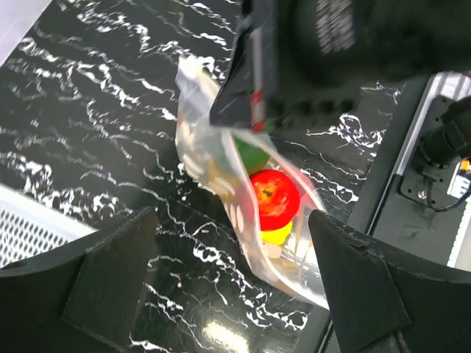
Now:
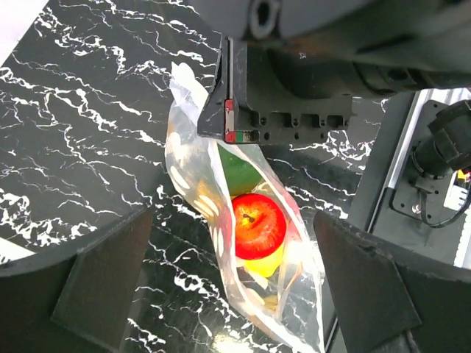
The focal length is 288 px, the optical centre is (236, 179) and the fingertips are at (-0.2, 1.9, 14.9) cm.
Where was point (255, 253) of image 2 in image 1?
[274, 224]
